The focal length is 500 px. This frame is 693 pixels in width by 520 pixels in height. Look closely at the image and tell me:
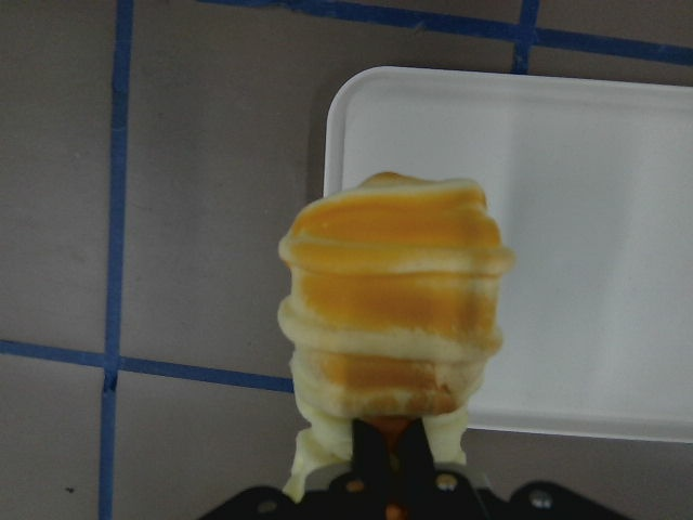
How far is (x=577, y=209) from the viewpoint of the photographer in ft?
1.083

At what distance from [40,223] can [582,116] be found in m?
0.374

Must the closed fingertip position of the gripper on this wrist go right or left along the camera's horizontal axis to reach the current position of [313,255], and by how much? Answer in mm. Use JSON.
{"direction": "left", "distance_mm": 22}

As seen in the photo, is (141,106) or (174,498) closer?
(141,106)

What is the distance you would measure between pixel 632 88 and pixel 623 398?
0.214 meters

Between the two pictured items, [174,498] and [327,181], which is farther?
[174,498]

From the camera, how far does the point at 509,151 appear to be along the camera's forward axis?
1.066 ft

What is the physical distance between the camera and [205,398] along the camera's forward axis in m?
0.373

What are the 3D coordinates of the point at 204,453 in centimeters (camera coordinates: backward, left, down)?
(-38.2, 11.4, 15.0)

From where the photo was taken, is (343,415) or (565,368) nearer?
(343,415)

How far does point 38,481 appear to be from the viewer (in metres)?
0.391

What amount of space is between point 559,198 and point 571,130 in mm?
44

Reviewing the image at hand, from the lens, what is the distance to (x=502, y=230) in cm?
33.2

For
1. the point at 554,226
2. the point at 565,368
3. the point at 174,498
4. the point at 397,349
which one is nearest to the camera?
the point at 397,349

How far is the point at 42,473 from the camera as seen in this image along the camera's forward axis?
1.276 ft

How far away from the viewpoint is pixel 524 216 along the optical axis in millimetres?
330

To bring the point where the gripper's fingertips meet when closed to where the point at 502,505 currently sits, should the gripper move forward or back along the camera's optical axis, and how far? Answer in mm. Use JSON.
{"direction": "back", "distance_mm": 48}

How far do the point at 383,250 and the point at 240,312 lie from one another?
0.776 ft

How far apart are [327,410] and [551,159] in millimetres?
251

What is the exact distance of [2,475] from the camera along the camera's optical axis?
39.0 centimetres

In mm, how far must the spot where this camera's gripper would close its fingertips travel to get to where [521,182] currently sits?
224

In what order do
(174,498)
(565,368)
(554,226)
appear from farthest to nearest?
(174,498)
(565,368)
(554,226)

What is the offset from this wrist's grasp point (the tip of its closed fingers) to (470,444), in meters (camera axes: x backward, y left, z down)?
(-0.207, -0.075, 0.078)

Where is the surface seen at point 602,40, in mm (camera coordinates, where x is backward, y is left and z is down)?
(-317, -159, -137)

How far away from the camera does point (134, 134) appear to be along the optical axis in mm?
336

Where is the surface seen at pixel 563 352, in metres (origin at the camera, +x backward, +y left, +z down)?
(-0.350, -0.147, 0.067)

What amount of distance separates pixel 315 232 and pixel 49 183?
11.01 inches
